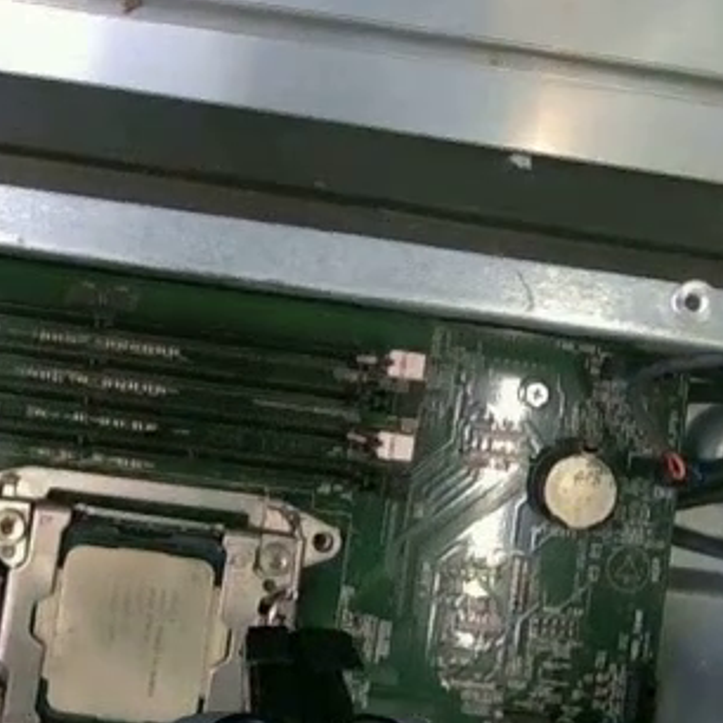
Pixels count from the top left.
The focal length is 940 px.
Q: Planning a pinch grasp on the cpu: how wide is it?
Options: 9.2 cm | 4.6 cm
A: 4.6 cm
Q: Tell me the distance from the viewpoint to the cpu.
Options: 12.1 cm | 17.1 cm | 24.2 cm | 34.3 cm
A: 24.2 cm
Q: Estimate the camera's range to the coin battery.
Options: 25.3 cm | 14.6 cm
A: 25.3 cm
